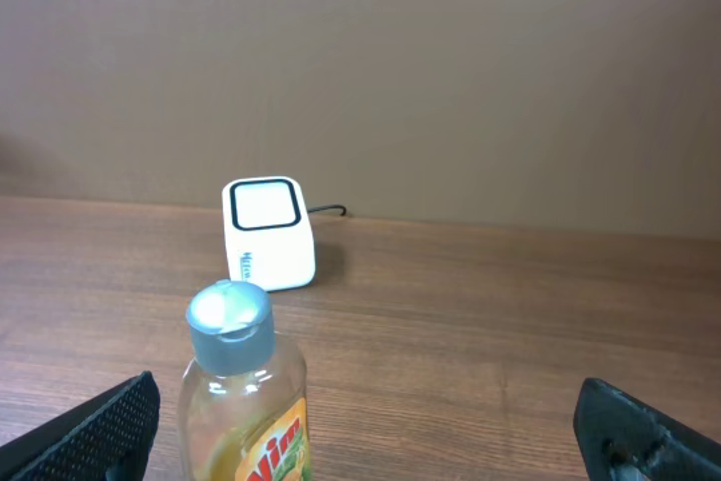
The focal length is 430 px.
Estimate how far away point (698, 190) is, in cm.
54.8
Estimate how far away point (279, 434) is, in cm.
17.5
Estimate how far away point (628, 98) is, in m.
0.512
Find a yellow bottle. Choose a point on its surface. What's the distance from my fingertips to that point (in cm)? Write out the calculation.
Where the fingertips would meet: pixel (365, 398), depth ≈ 9.5 cm
Yellow bottle: pixel (242, 402), depth ≈ 16.2 cm
Forward = object depth - fingertip depth = 16.2 - 9.5 = 6.7 cm
Right of the fingertips ≈ -4.7 cm
Down from the fingertips ≈ 2.7 cm
Total distance = sqrt(forward^2 + right^2 + down^2) = sqrt(6.7^2 + (-4.7)^2 + 2.7^2) = 8.6 cm
